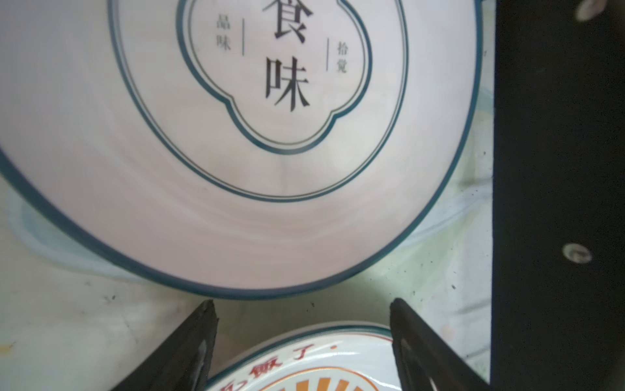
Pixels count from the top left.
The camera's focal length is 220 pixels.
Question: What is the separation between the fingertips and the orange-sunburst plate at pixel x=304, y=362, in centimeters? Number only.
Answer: 3.5

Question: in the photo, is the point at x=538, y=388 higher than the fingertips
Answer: no

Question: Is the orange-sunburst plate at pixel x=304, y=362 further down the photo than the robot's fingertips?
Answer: yes

